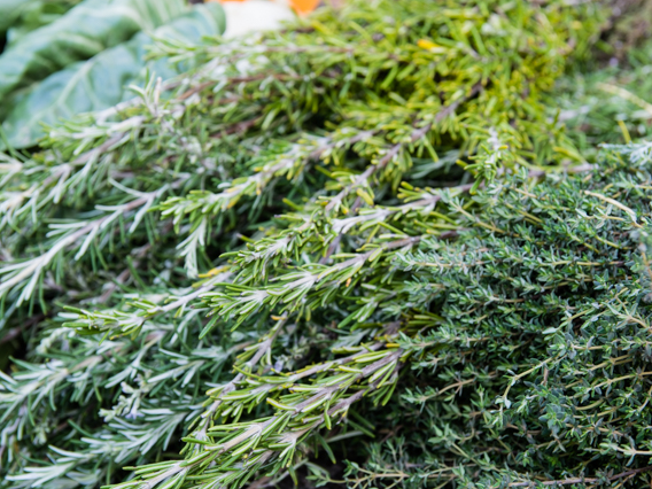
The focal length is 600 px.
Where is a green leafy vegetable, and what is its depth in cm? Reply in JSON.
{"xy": [103, 78], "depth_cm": 49.2}
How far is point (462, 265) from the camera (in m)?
0.302
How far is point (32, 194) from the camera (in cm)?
37.1
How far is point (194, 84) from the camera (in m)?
0.410
